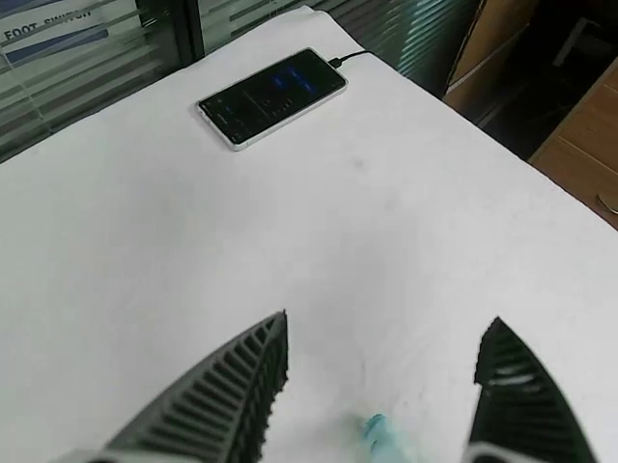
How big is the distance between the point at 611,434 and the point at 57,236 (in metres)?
0.484

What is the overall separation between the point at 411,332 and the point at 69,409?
270 mm

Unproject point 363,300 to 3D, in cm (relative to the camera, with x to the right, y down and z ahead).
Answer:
(5.5, 6.4, 37.5)

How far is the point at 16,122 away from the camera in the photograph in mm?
389

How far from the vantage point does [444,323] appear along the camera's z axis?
14.83 inches

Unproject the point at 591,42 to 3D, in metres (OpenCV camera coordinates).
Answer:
(0.765, -0.477, 1.145)

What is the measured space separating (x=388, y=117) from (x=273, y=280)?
0.662 ft

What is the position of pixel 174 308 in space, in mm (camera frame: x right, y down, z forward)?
(-99, 66, 352)

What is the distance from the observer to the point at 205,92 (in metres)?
0.422

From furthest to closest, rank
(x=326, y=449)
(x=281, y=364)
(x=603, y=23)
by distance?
(x=603, y=23)
(x=326, y=449)
(x=281, y=364)

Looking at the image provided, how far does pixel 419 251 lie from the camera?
0.397m

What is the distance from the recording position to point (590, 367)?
379mm

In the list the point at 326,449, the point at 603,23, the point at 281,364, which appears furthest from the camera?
the point at 603,23

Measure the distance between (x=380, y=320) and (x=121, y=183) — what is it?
0.823 feet

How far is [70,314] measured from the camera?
340 mm

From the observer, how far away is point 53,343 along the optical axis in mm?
332

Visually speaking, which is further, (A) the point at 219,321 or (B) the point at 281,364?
(A) the point at 219,321

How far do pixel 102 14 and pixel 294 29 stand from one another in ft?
0.601

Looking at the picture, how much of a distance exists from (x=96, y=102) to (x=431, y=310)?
37.4 centimetres

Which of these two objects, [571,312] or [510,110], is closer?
[571,312]

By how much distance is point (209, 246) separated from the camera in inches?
14.68

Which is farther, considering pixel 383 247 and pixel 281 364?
pixel 383 247

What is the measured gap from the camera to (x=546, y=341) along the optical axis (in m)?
0.382
